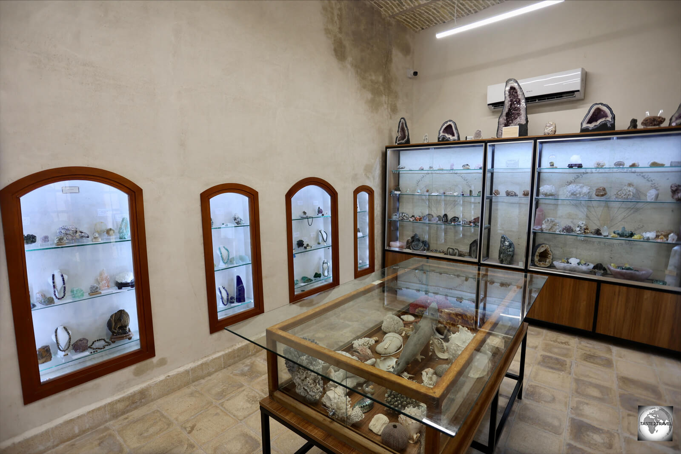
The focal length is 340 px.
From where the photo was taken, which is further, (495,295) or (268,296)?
(268,296)

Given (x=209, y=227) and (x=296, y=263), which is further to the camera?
(x=296, y=263)

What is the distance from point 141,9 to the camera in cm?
265

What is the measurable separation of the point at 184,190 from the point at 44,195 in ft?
3.10

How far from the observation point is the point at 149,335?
286 cm

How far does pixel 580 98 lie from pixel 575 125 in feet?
1.12

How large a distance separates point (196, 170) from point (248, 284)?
4.37ft

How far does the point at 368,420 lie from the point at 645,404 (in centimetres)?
282

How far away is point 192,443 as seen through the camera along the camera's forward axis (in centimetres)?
243

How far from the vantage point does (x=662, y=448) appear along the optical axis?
2.36 m

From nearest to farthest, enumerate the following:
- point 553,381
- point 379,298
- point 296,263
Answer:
1. point 379,298
2. point 553,381
3. point 296,263

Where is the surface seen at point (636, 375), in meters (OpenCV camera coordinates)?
(2.88, 1.44, 3.28)

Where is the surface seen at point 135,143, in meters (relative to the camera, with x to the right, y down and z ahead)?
(-1.64, -0.67, 2.70)

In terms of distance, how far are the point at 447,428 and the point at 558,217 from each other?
4.16m

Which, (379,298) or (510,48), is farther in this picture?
(510,48)

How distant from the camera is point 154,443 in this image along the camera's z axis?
243 cm

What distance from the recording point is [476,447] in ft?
7.36

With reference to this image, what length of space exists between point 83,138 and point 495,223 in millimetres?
4776

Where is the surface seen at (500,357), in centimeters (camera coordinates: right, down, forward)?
(82, 66, 172)

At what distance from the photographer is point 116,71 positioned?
8.42 ft

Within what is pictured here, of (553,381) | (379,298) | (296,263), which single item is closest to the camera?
(379,298)

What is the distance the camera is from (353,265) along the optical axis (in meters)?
5.04

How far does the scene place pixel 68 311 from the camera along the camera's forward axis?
2.55 meters
